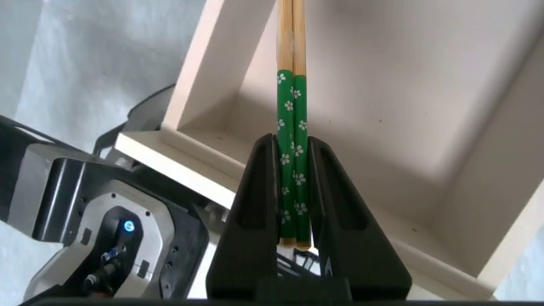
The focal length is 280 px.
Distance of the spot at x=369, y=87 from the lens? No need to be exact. 38 centimeters.
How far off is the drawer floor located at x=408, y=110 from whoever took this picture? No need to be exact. 37 centimeters.
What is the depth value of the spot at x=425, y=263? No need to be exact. 25 centimeters.
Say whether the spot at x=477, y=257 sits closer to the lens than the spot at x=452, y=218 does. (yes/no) Yes.
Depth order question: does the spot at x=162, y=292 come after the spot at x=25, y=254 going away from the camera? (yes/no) No.
